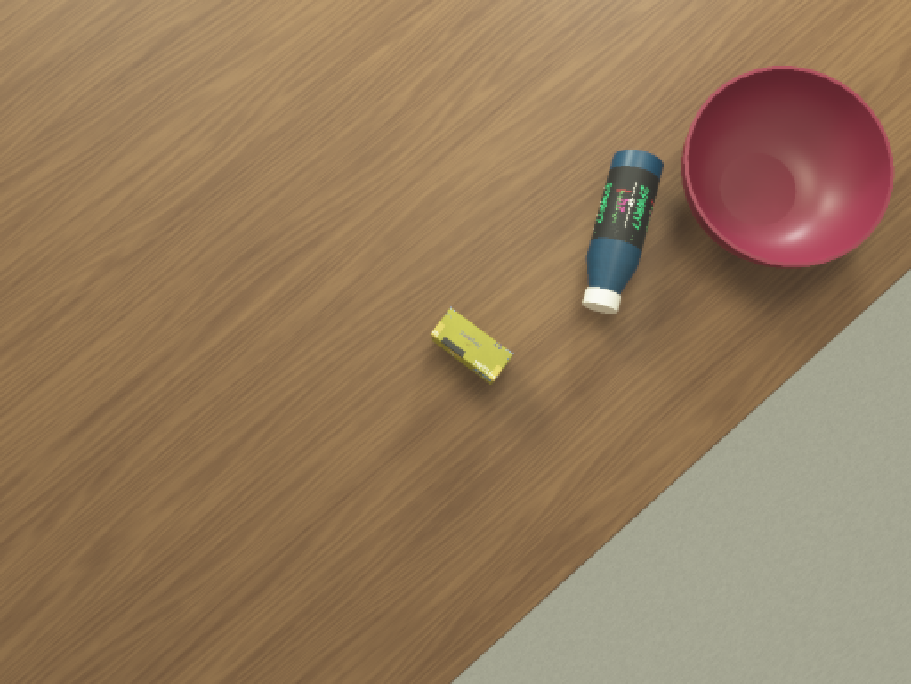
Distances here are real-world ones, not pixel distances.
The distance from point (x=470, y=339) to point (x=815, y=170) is 0.345m.
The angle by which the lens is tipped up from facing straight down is 7°.
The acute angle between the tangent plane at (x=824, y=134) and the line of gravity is 40°.
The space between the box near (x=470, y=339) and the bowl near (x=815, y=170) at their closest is 0.185m.
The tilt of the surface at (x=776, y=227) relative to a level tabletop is 9°.
